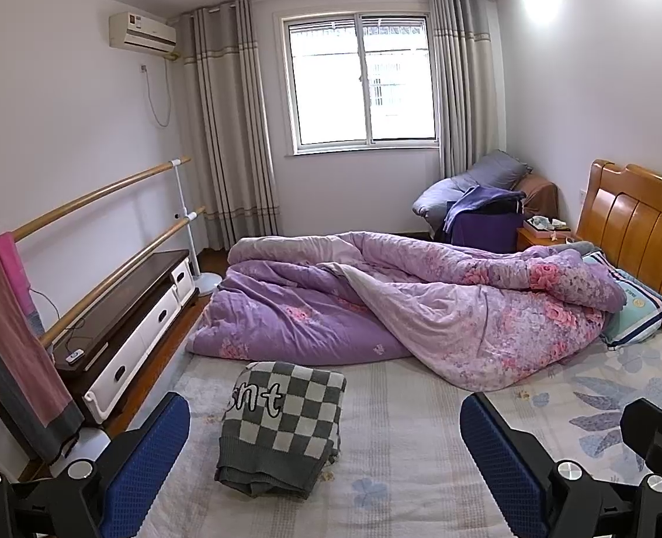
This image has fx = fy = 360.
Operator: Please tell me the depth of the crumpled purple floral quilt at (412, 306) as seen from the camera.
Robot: 117.1 cm
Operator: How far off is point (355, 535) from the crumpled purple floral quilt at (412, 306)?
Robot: 75.0 cm
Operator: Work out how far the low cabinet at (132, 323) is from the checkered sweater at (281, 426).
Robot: 152.9 cm
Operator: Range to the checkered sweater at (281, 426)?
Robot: 75.2 cm
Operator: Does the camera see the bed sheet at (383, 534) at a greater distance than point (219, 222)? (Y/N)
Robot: N
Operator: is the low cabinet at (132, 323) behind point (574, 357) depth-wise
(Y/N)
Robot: Y
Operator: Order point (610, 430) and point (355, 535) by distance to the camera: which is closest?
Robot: point (355, 535)
